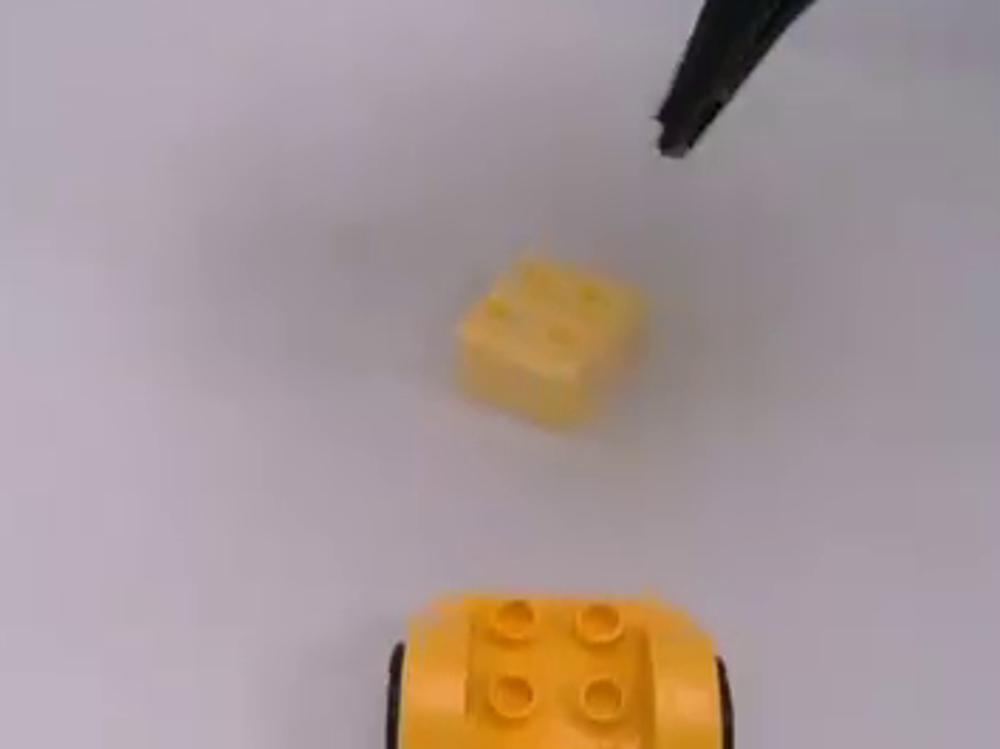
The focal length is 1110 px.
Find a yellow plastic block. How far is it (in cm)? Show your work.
Pixel: (552, 332)
Edges: (469, 311), (620, 367)
Apparent span = √((620 - 469)² + (367 - 311)²) = 161 px
Physical span ≈ 3.9 cm
Depth = focal length × physical span / apparent span = 1110 × 3.9 / 161 = 26.9 cm
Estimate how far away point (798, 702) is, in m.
0.220
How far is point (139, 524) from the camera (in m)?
0.254
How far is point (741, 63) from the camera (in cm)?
17.6
